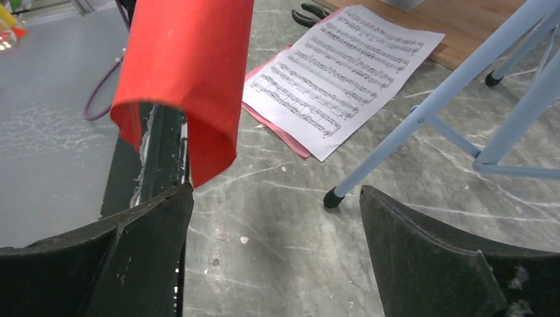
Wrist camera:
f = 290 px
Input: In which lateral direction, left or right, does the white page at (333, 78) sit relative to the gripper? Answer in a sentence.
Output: Relative to the end effector, the white page at (333, 78) falls on the right.
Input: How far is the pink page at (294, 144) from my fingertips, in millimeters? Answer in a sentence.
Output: The gap from the gripper tips to the pink page at (294, 144) is around 264 mm.
